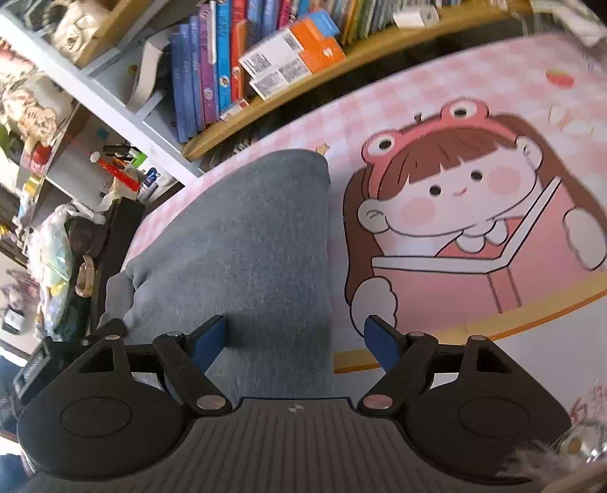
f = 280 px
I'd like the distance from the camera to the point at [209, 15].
31.0 centimeters
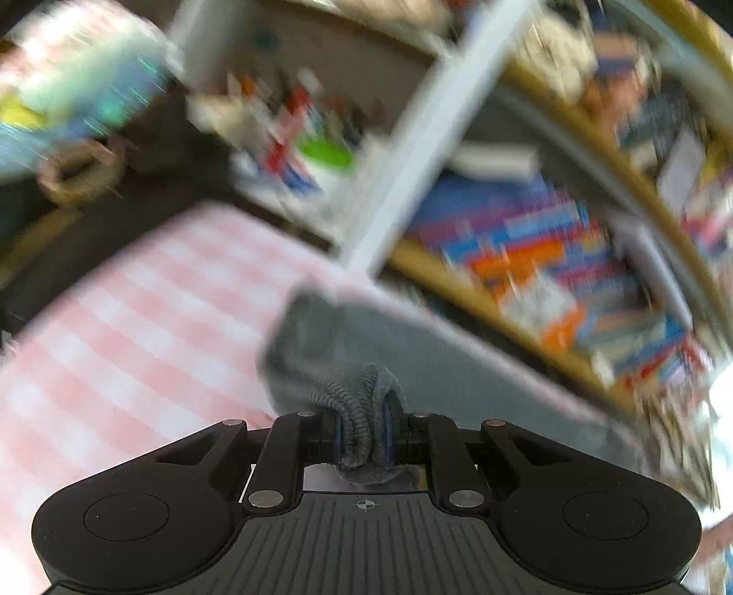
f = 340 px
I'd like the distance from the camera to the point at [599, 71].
28.6 centimeters
